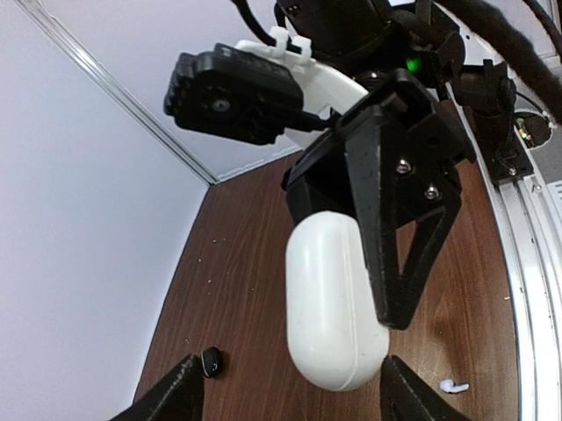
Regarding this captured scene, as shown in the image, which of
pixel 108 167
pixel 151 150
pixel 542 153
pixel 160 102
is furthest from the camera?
pixel 151 150

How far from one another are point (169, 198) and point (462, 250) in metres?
0.73

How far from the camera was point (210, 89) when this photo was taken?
9.9 centimetres

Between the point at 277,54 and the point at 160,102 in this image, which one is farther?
the point at 160,102

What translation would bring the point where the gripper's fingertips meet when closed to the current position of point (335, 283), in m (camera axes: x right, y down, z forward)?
(0.014, -0.032, 0.001)

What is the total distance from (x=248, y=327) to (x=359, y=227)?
418mm

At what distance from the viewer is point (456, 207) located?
0.13 meters

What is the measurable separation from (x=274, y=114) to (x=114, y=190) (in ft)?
2.26

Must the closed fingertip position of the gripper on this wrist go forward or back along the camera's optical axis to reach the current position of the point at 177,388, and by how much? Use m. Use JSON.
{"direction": "back", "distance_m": 0.022}

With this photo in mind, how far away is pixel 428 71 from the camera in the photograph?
191 millimetres

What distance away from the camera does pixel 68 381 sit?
439 millimetres

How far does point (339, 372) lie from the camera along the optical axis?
0.09 metres

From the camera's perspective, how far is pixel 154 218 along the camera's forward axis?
0.74 meters

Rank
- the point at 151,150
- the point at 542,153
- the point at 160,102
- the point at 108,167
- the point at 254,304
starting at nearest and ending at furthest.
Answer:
the point at 542,153 → the point at 254,304 → the point at 108,167 → the point at 160,102 → the point at 151,150

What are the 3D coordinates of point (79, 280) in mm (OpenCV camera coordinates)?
(-463, 135, 533)

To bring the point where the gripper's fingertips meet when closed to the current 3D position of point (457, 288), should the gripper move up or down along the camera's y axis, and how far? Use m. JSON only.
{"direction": "down", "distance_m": 0.032}

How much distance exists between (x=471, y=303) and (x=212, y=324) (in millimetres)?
441

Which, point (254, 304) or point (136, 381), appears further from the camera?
point (136, 381)

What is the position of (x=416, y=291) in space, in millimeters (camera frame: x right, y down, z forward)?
(49, 28, 104)

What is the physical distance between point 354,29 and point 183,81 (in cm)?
11.8

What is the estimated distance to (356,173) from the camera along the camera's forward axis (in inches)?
4.51

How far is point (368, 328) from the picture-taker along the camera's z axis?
0.298 feet

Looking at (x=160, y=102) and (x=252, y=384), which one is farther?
(x=160, y=102)

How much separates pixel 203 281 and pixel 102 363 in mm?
312

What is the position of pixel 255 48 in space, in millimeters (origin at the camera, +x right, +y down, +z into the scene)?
(-14, -72, 110)

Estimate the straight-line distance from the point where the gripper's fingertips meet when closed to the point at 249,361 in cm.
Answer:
38.3

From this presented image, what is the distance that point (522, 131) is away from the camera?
0.36m
